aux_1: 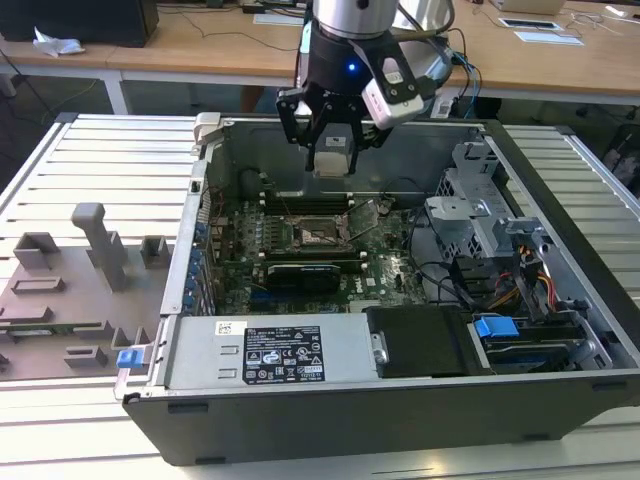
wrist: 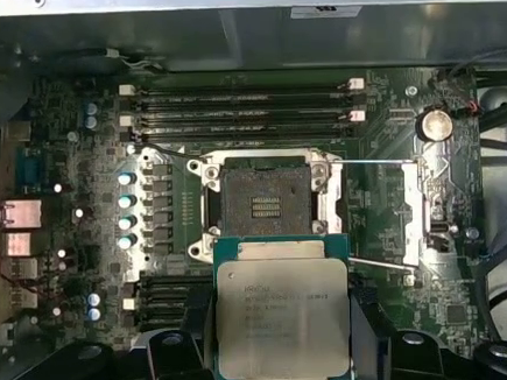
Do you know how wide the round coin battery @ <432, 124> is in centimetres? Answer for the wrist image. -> 2.4 cm
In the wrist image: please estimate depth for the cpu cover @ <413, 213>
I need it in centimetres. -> 30.3 cm
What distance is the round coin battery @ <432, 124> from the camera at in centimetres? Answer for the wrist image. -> 30.2 cm
